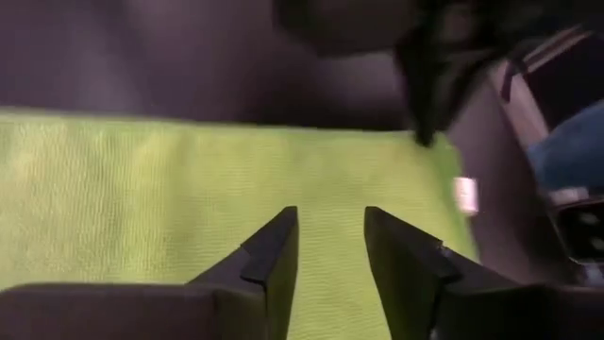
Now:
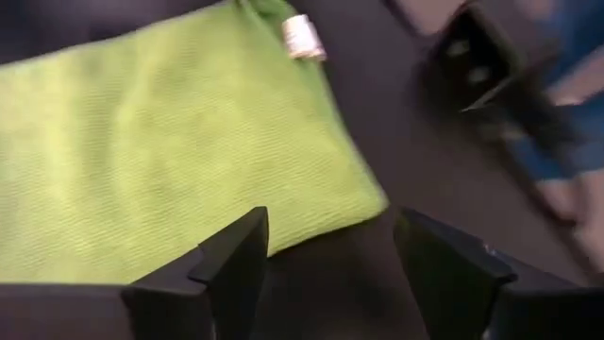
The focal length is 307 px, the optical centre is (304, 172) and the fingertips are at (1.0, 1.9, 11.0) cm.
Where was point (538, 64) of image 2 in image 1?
out of view
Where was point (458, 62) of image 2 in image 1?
[585, 228]
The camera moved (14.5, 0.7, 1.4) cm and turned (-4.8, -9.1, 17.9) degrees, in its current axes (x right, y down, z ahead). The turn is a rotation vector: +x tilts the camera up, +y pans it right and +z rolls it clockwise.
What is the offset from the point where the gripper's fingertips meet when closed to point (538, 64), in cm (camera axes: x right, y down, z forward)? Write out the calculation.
In image 1: out of view, so can't triangulate
Estimated depth ≈ 13.7 cm
Right of the camera ≈ 10.6 cm
Down from the camera ≈ -4.9 cm
Offset = (right, down, depth) - fingertips = (10.6, -4.9, 13.7) - (1.0, 1.9, 11.0) = (9.6, -6.8, 2.7) cm
Between the fingers? no
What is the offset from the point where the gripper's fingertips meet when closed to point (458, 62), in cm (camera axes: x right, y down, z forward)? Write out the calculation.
In image 1: (585, 228)
Lens distortion: small
Without the rotation = (585, 228) rotated by (4.8, 9.1, -17.9) degrees = (691, 96)
Parallax in x = 691 - 458 = 233 px
Pixels from centre = 691 - 304 = 387 px
Depth = (focal length · move right - pixels from centre · move ahead) / parallax = (307 · 14.5 - 387 · 1.4) / 233 = (4451.5 - 541.8) / 233 = 3909.7 / 233 = 16.8 cm
Right of the camera = (x - centre x) · depth / focal length = (458 - 304) · 16.8 / 307 = 8.4 cm
Down from the camera = (y - centre y) · depth / focal length = (62 - 172) · 16.8 / 307 = -6.0 cm
Offset = (right, down, depth) - fingertips = (8.4, -6.0, 16.8) - (1.0, 1.9, 11.0) = (7.4, -7.9, 5.8) cm
Between the fingers? no
